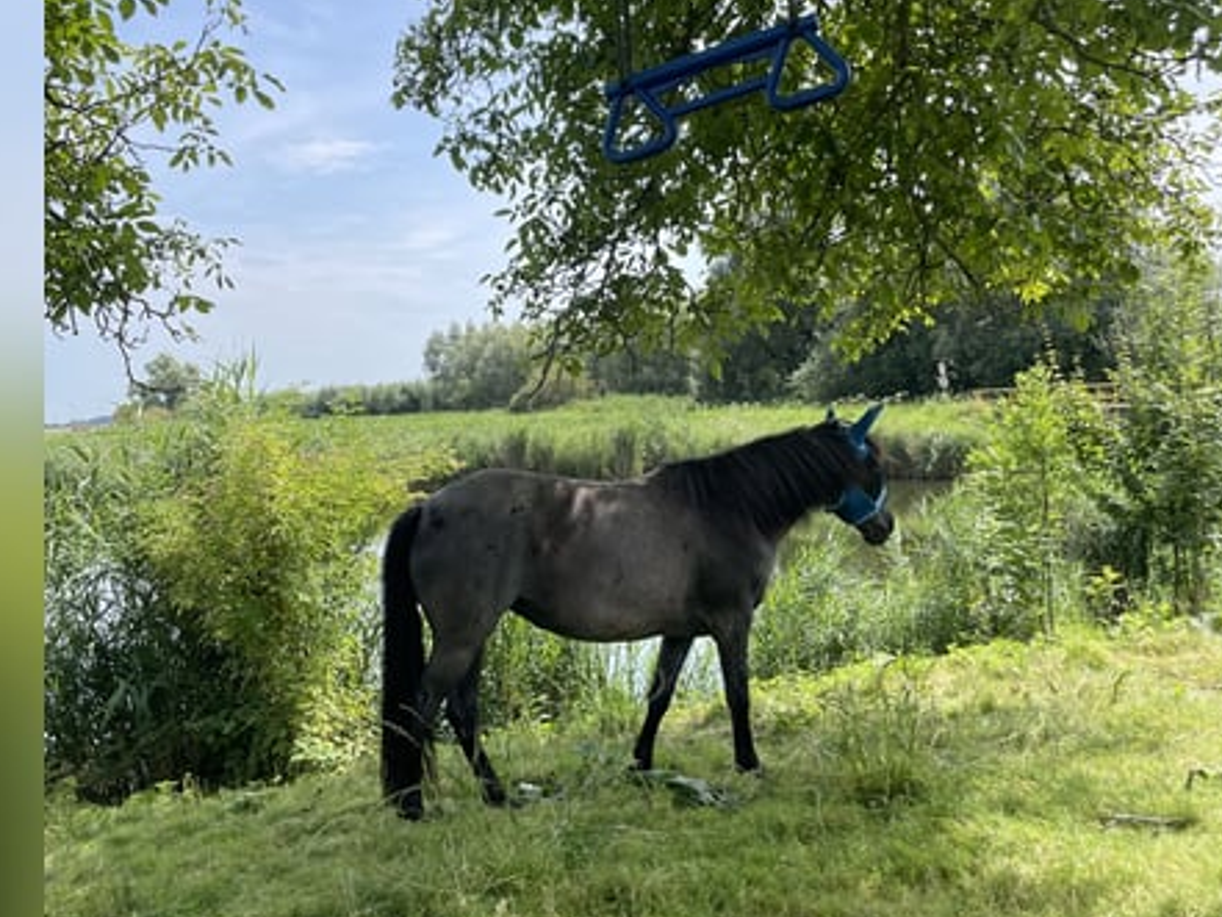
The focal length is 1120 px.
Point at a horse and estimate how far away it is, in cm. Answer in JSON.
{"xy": [599, 577], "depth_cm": 404.2}
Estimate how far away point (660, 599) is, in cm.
410.1
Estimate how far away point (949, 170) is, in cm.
401.0
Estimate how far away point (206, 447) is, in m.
5.53
